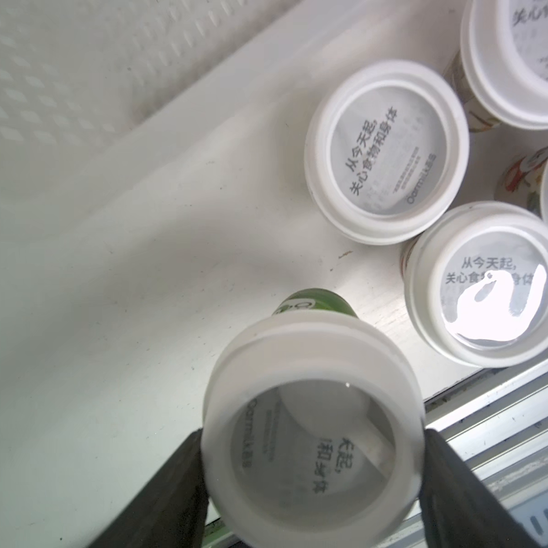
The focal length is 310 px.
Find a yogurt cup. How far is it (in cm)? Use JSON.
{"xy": [387, 134], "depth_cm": 13.7}
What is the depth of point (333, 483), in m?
0.091
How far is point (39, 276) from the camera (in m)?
0.218
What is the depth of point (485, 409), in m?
0.226
